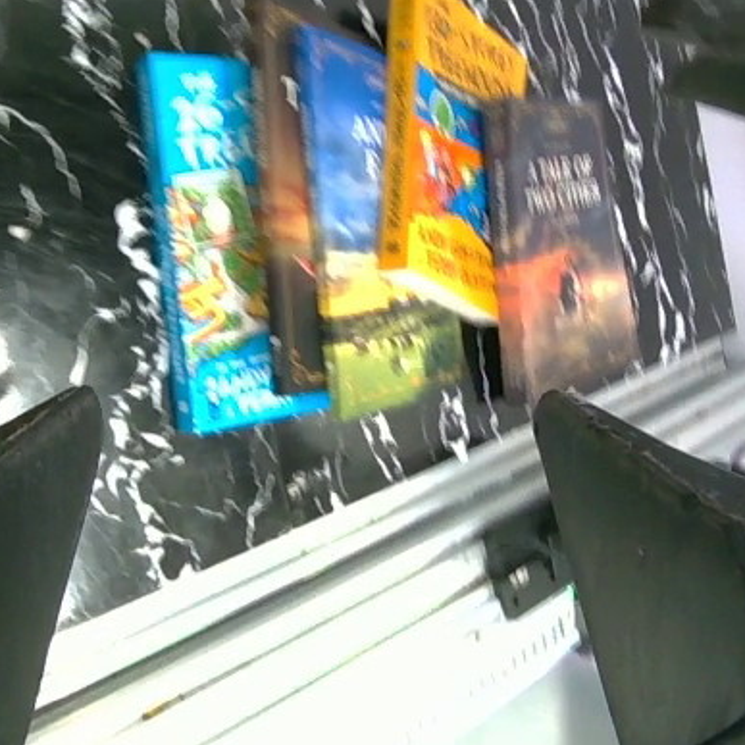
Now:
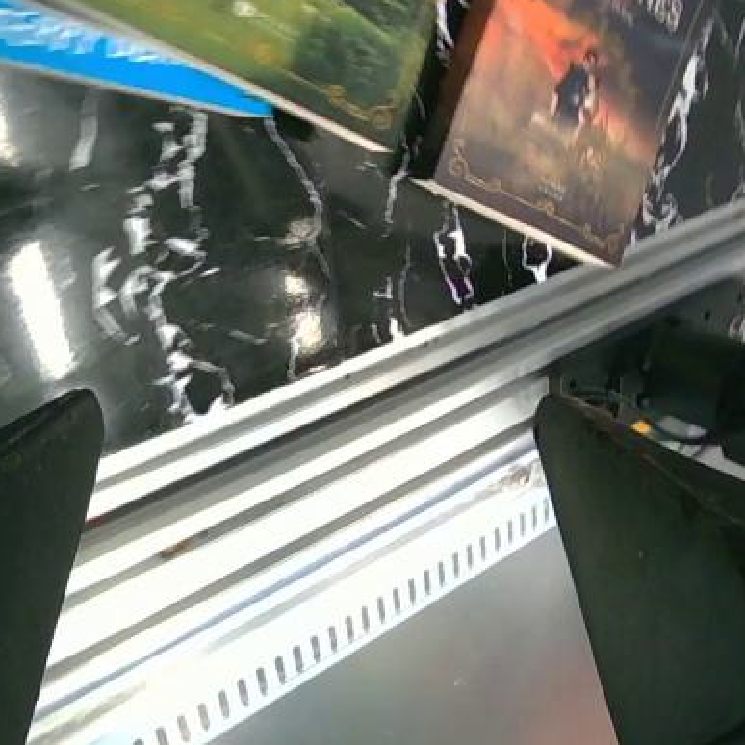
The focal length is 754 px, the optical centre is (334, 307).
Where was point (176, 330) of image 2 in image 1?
[149, 508]
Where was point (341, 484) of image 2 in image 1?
[301, 646]
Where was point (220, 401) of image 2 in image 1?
[189, 568]
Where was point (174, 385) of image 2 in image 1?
[151, 554]
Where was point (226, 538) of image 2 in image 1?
[199, 699]
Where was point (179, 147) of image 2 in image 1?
[148, 365]
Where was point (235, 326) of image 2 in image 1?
[198, 504]
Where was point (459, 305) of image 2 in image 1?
[390, 480]
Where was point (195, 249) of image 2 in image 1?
[163, 442]
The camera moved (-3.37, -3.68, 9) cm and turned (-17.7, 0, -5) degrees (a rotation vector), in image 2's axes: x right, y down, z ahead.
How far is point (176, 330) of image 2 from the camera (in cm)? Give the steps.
Same point in image 1: (149, 508)
Lens distortion: small
With the camera's turn undone = (149, 508) rotated by (17.7, 0, 5) degrees = (148, 255)
Parallax in y = 255 - 330 = -75 px
Pixels from centre = 255 - 307 = -52 px
Depth = (focal length · move down - pixels from centre · move ahead) / parallax = (754 · (-3.68) - (-52) · 9) / (-75) = (-2774.72 - (-468)) / (-75) = -2306.72 / (-75) = 30.8 cm
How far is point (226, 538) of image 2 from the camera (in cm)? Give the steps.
Same point in image 1: (199, 699)
Lens distortion: small
With the camera's turn undone = (199, 699) rotated by (17.7, 0, 5) degrees = (191, 426)
Parallax in y = 426 - 538 = -112 px
Pixels from centre = 426 - 307 = 119 px
Depth = (focal length · move down - pixels from centre · move ahead) / parallax = (754 · (-3.68) - 119 · 9) / (-112) = (-2774.72 - 1071) / (-112) = -3845.72 / (-112) = 34.3 cm
